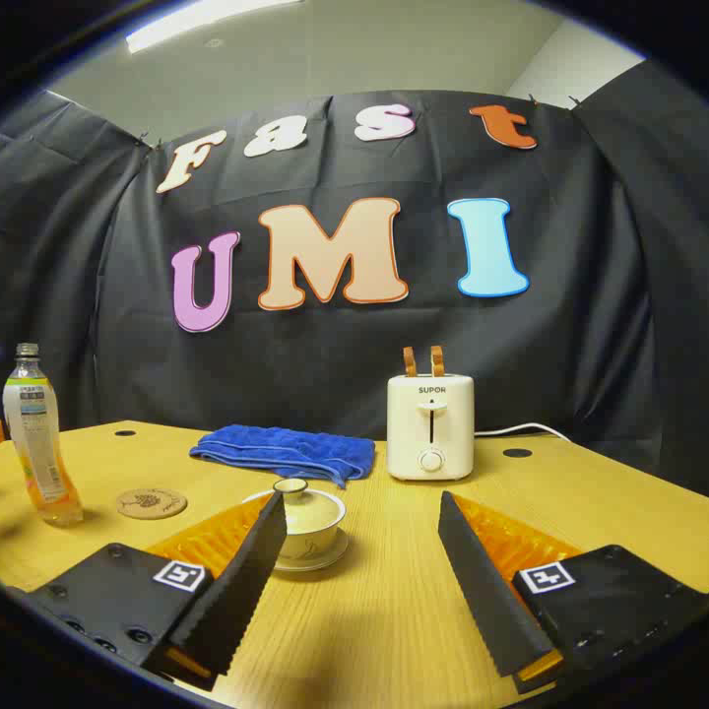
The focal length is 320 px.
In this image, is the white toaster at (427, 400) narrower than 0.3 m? Yep
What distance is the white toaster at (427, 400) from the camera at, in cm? 44.9
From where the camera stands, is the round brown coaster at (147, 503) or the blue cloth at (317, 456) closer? round brown coaster
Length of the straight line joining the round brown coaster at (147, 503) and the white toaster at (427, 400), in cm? 42.7
